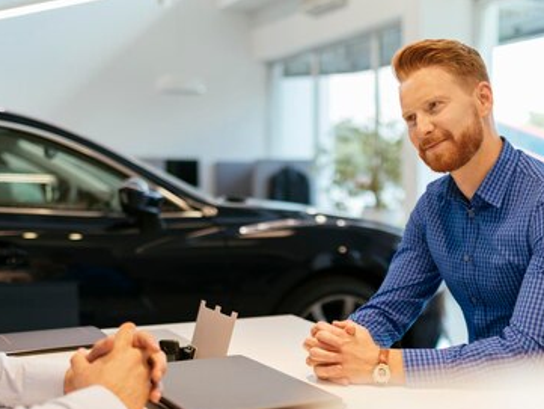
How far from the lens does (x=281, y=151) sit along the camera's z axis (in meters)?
10.6

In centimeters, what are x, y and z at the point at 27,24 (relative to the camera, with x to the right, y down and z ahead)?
(-269, -198, 938)

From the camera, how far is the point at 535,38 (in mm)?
6684

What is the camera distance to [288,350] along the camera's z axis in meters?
1.88

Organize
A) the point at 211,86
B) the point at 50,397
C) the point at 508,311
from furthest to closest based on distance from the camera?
the point at 211,86 > the point at 508,311 > the point at 50,397

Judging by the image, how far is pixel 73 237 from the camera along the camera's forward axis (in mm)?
3282

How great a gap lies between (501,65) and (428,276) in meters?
5.36

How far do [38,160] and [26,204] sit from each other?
239 mm

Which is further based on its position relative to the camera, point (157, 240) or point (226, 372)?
point (157, 240)

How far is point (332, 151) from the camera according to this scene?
9572 mm

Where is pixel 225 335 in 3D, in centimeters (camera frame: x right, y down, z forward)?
(-9, 26, 166)

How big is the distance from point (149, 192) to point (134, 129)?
6.67m

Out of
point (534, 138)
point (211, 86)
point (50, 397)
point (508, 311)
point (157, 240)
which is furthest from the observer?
point (211, 86)

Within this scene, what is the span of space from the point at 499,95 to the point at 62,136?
15.1 ft

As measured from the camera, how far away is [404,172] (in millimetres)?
7117

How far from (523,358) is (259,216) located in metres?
2.18

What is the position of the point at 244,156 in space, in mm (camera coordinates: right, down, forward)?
(-341, -606, 10572)

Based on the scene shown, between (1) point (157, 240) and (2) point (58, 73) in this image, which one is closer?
(1) point (157, 240)

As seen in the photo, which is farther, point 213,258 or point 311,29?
point 311,29

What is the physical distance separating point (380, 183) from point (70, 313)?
4.95 meters

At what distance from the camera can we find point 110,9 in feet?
32.3

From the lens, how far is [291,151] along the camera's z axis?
10.6m

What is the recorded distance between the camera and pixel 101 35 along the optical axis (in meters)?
9.77
